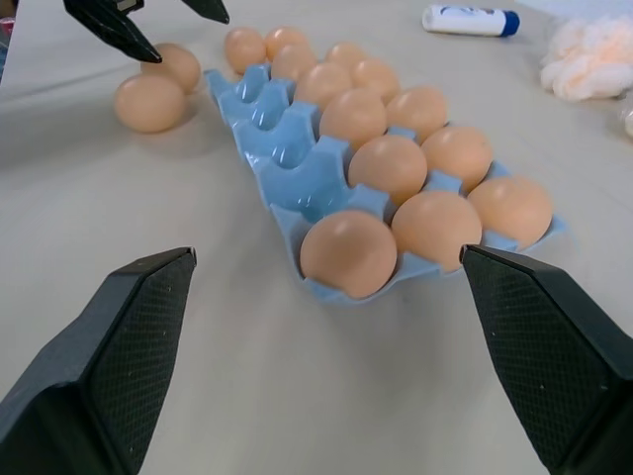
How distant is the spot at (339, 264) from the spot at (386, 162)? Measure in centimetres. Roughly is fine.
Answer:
6
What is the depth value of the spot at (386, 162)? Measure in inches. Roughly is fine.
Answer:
8
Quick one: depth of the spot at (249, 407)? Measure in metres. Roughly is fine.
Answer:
0.15
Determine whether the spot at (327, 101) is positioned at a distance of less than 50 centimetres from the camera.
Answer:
yes
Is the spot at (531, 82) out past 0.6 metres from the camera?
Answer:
no
